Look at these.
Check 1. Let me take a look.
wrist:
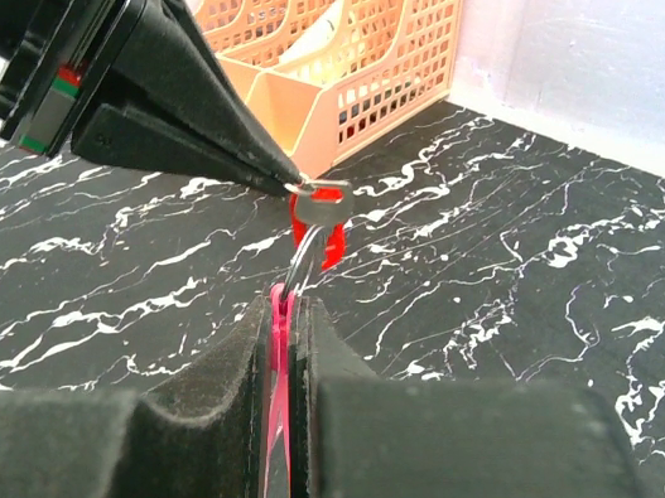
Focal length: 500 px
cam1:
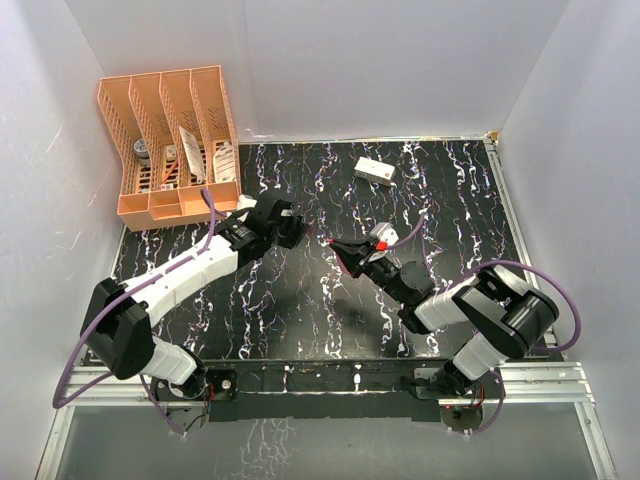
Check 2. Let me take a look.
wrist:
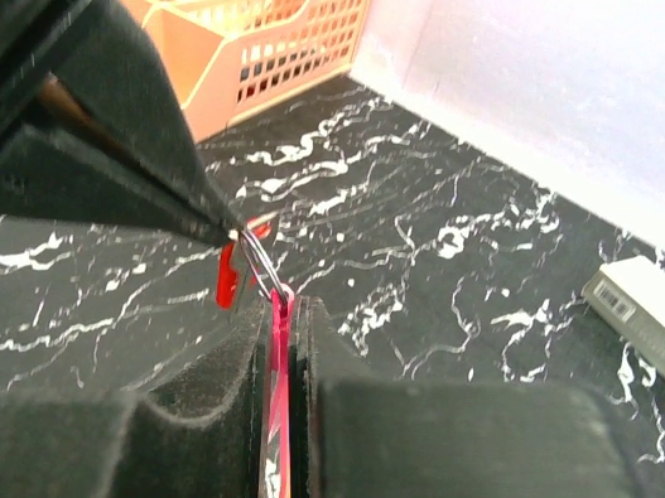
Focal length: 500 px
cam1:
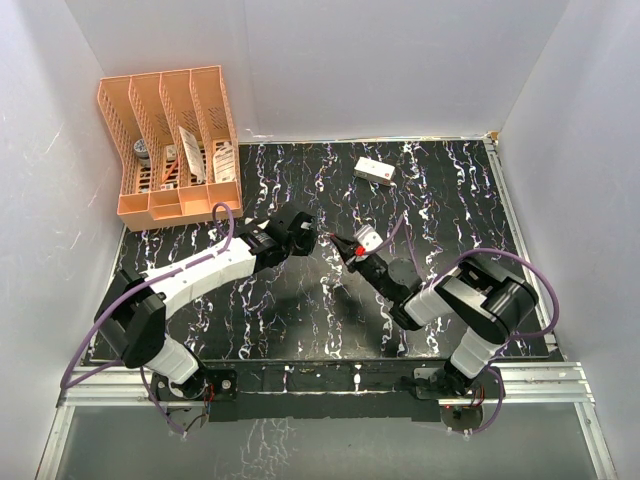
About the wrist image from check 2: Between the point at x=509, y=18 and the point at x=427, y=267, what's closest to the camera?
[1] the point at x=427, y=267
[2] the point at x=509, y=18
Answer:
[1] the point at x=427, y=267
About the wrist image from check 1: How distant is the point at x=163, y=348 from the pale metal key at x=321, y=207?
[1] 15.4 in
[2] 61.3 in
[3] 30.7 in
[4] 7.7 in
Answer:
[4] 7.7 in
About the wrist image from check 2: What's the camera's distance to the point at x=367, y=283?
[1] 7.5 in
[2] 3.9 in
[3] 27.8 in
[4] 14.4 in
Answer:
[4] 14.4 in
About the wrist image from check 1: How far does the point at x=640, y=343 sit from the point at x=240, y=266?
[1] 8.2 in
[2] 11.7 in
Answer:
[2] 11.7 in
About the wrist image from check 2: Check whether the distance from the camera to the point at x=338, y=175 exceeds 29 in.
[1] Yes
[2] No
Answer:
[2] No
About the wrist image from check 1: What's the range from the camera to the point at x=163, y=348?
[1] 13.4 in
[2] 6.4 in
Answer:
[1] 13.4 in
